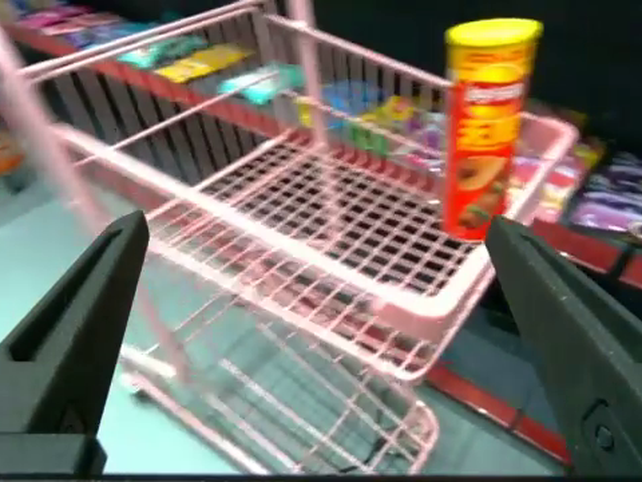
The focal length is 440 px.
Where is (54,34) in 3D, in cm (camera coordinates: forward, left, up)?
(122.2, 78.7, 61.1)

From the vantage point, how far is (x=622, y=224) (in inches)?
25.34

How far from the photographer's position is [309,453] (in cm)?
86.7

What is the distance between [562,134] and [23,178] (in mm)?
1854

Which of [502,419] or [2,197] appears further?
[2,197]

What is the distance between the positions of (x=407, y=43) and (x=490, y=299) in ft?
1.933

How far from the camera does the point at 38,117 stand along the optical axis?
36.7cm

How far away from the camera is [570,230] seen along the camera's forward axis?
2.162 ft

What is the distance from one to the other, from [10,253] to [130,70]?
0.798 meters

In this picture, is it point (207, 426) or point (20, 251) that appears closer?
point (207, 426)

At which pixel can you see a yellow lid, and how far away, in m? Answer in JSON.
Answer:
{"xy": [494, 32], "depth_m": 0.373}

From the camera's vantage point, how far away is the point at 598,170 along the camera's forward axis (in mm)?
762

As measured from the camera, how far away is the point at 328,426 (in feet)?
2.974

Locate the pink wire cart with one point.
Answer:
(314, 228)

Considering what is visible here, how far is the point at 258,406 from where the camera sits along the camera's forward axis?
921 mm

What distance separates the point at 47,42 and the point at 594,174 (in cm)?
142.2

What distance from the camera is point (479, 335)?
39.04 inches

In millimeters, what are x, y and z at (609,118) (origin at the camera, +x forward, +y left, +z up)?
(817, -516, 219)

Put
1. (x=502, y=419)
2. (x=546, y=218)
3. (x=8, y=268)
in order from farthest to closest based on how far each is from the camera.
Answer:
(x=8, y=268) → (x=502, y=419) → (x=546, y=218)
